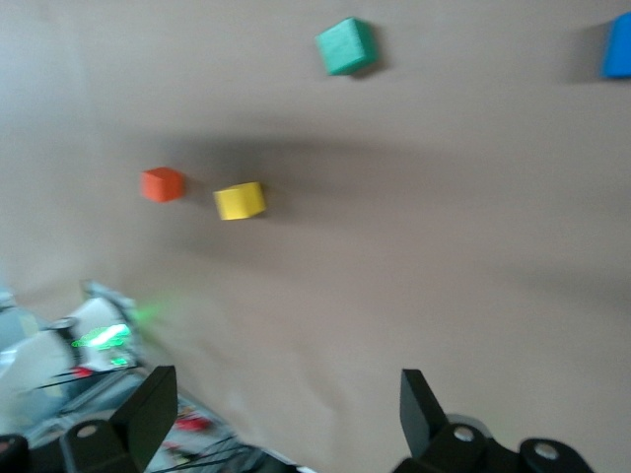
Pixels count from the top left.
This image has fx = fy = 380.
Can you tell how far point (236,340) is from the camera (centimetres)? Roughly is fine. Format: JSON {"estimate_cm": 81}
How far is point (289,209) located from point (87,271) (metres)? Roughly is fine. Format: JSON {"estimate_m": 0.71}
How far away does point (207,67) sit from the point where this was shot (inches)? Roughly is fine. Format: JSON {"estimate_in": 24}
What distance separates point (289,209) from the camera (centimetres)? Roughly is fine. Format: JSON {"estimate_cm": 62}
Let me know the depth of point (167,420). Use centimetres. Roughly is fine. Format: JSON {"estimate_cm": 14}
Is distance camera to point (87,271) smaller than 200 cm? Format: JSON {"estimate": true}
